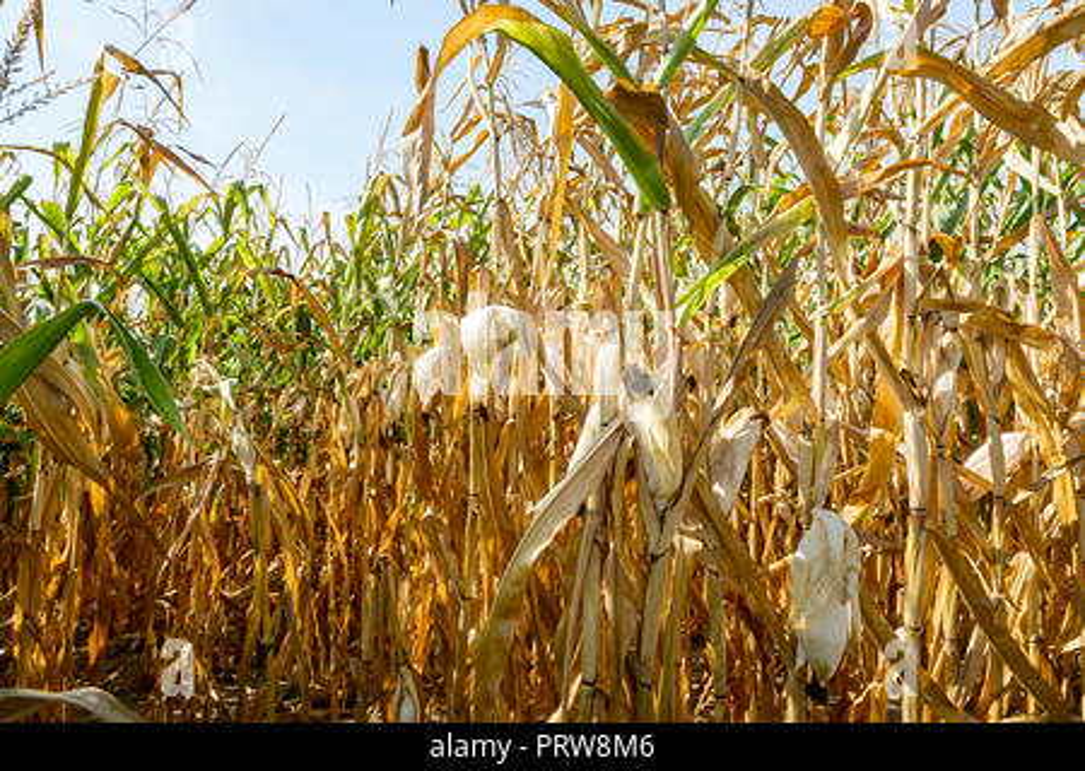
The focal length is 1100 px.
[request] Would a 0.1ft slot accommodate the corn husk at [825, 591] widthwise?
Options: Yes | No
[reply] No
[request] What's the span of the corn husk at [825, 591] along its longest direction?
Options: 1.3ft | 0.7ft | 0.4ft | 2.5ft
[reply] 0.7ft
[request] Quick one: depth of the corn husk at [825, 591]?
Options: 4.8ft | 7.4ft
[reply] 4.8ft
